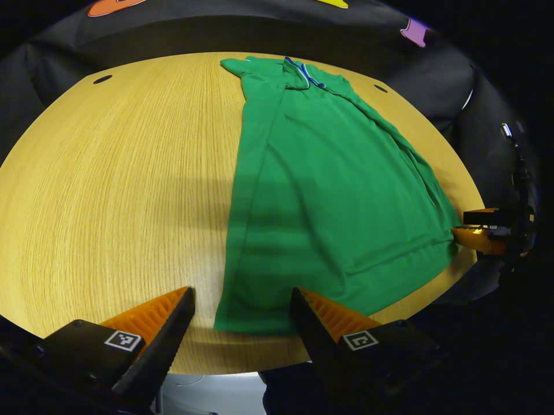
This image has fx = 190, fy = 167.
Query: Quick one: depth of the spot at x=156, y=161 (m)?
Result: 0.156 metres
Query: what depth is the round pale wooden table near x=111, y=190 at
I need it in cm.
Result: 13.1 centimetres
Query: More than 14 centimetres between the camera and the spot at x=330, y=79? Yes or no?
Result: yes
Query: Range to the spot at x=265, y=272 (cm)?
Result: 14.0 centimetres
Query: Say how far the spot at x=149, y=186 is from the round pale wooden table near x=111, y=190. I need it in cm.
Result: 4.7 centimetres
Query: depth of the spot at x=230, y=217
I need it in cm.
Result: 15.2 centimetres
